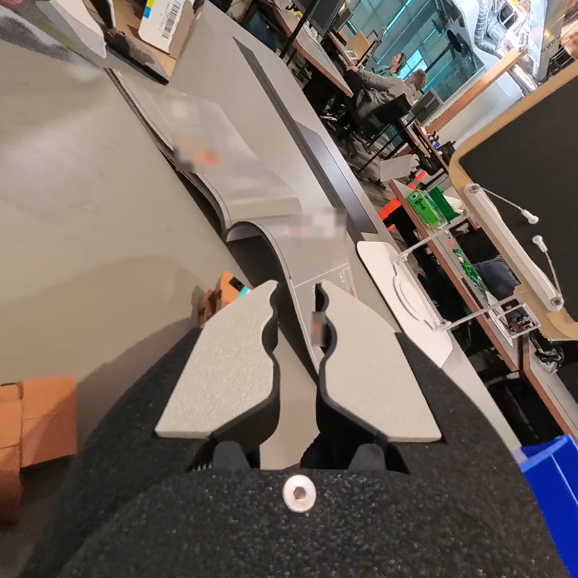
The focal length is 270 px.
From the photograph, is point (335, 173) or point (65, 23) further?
point (335, 173)

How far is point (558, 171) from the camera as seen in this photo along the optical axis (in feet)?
1.188

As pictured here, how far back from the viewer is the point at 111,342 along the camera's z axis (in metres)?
0.148

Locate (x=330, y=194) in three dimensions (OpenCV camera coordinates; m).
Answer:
(0.070, -0.155, 0.463)

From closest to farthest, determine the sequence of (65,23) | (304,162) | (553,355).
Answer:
(65,23)
(304,162)
(553,355)

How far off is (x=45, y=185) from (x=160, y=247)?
6.8 cm

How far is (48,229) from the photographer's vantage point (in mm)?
159

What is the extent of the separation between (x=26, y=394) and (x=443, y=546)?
14.1 cm

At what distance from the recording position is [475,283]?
166.7cm

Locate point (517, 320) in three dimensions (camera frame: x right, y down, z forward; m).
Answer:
(1.398, 0.196, 1.610)

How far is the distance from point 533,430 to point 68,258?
87.67 inches

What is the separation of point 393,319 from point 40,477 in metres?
0.370

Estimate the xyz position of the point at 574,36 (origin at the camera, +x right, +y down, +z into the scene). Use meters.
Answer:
(4.228, -3.711, 4.058)

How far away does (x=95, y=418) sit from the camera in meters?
0.128

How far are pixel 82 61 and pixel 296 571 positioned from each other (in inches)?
13.95

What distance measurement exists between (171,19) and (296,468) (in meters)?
0.446

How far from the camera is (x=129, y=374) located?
14.6 centimetres

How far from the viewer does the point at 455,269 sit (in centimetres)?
150.7

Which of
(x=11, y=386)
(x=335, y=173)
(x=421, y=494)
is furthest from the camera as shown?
(x=335, y=173)

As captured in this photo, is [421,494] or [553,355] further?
[553,355]

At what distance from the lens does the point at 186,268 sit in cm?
20.4

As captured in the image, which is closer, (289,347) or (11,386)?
(11,386)

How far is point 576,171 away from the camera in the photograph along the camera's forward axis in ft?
1.162
